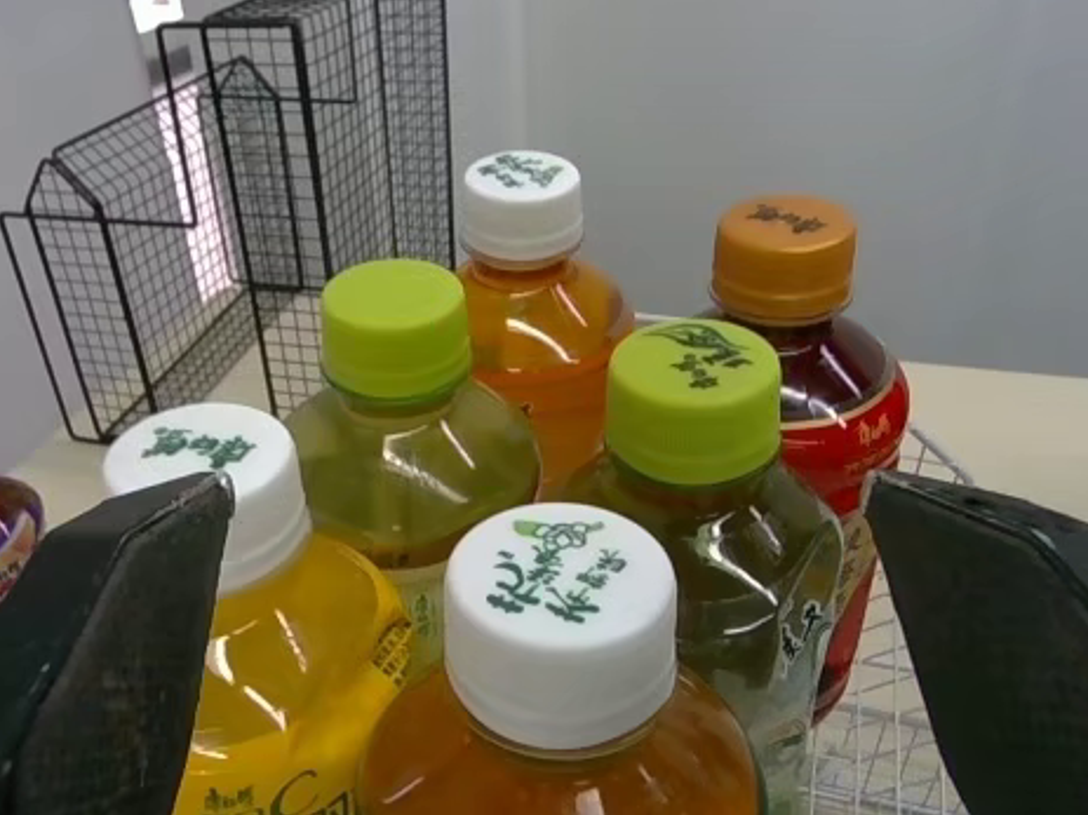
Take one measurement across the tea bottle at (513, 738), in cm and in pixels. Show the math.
Actual size: about 5.8 cm
Edge pixels: (372, 738), (748, 738)
Size in pixels = 748 - 372 = 376 px
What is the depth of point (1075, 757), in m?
0.07
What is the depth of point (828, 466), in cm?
20.2
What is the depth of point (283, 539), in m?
0.14
